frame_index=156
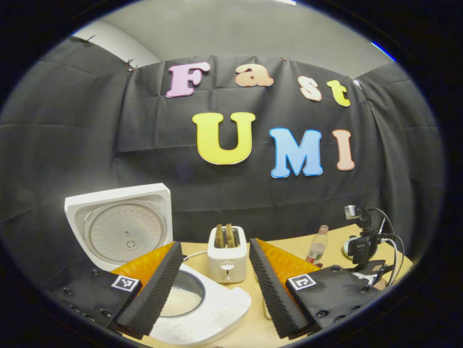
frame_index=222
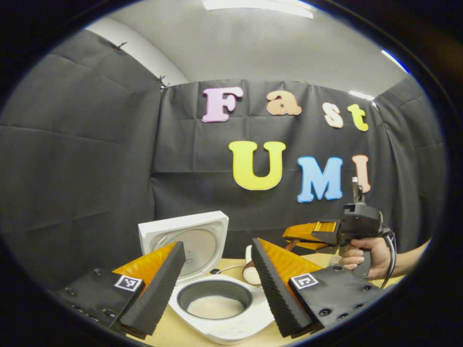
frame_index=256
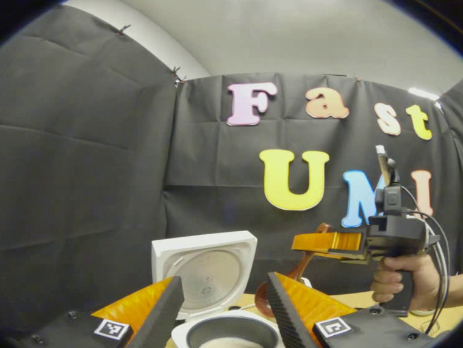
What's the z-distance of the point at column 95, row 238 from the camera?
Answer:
0.588 meters
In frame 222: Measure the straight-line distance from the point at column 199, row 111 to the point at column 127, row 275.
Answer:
1.119 meters
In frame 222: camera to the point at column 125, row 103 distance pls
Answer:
0.676 meters
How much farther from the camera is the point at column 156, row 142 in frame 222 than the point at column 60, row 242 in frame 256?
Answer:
0.539 meters
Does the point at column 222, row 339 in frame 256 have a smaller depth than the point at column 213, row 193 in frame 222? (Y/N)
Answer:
Y
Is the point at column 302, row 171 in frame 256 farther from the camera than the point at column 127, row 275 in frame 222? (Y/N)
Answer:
Y
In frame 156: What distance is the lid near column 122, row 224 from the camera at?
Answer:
0.263 meters
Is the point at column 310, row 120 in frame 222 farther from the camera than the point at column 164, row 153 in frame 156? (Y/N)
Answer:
Y
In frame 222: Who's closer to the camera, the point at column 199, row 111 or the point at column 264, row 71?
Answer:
the point at column 199, row 111
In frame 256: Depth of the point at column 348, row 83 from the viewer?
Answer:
0.977 meters
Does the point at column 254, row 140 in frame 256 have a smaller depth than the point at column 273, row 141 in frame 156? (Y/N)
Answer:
N
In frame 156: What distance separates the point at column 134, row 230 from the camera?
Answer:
0.297 meters
